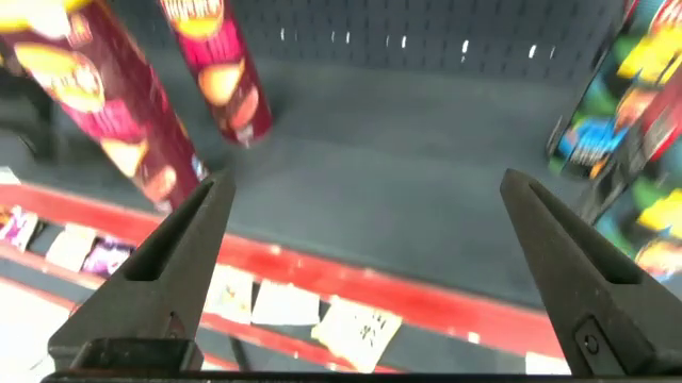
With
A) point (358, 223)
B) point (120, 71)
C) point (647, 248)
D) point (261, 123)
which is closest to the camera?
point (647, 248)

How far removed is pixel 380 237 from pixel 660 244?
0.18 m

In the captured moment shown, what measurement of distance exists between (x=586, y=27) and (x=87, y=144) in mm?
599

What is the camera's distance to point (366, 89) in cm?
44.8

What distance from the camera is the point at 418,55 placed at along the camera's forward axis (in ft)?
1.49

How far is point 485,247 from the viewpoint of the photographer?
29.1cm

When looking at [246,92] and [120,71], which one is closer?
[120,71]

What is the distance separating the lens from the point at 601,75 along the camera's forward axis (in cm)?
25.7

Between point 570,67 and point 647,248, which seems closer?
point 647,248

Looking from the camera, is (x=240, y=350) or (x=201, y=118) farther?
(x=240, y=350)

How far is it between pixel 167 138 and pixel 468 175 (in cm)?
27.4

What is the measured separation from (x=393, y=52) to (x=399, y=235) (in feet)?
0.89

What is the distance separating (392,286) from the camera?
28.6 centimetres

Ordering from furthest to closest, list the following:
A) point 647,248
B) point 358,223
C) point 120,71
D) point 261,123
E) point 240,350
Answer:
point 240,350, point 261,123, point 358,223, point 120,71, point 647,248

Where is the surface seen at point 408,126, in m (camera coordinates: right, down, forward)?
(0.079, -0.074, 0.397)

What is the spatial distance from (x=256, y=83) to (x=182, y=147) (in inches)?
4.29

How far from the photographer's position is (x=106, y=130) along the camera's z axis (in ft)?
0.83

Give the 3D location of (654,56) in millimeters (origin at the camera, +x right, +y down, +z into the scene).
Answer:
(212, -90, 233)

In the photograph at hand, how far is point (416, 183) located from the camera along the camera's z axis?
13.44 inches

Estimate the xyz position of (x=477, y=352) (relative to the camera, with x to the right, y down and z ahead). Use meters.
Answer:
(0.250, 0.292, 0.624)

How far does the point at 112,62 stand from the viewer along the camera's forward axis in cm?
22.9

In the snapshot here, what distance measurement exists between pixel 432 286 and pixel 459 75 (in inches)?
11.78

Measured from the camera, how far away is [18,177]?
1.350ft
